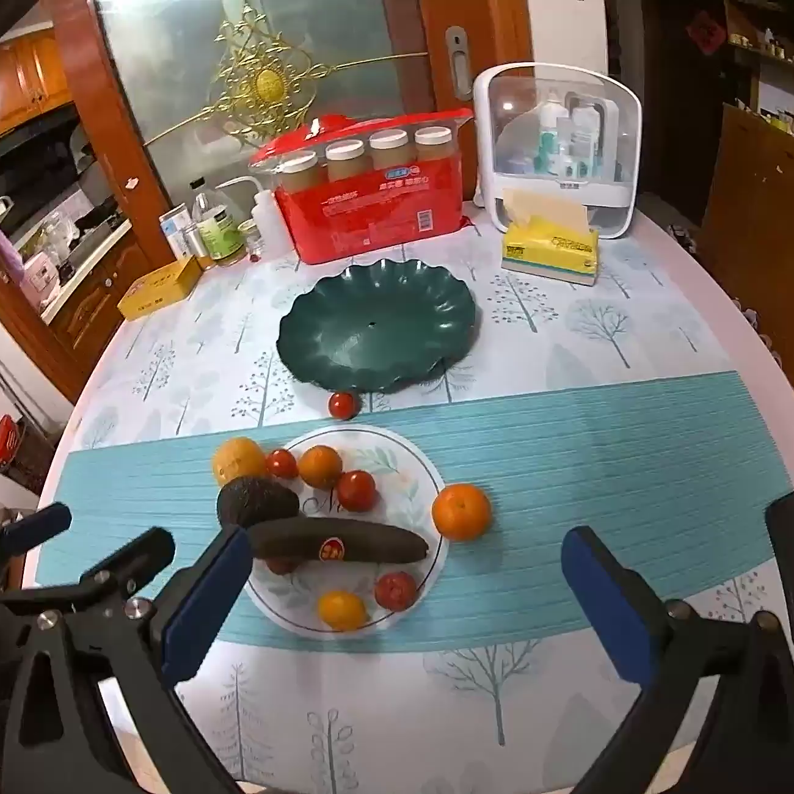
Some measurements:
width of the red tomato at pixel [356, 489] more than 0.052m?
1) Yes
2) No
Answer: 2
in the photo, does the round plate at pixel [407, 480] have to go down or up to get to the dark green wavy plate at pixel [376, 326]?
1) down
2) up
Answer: 2
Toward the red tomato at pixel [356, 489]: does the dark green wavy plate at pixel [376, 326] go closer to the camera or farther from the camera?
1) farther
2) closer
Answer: 2
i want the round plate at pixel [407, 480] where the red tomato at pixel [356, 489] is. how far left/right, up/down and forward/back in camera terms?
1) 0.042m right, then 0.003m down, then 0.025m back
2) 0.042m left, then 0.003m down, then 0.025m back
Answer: 2
